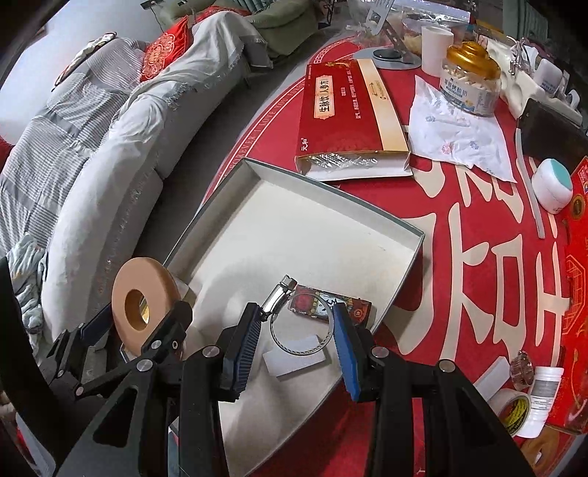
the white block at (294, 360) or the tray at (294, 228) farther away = tray
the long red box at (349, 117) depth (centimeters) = 24
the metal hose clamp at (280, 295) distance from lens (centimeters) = 13
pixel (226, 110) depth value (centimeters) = 113
